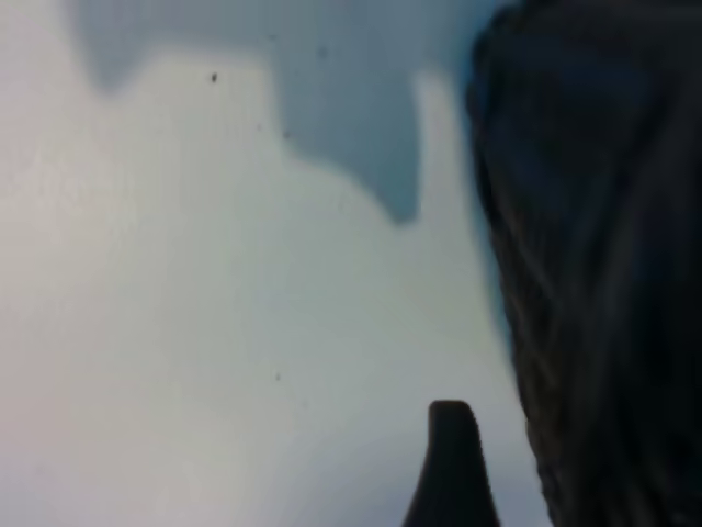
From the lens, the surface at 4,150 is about 5 inches away.
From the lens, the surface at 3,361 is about 6 inches away.
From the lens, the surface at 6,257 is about 5 inches away.
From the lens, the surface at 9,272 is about 6 inches away.
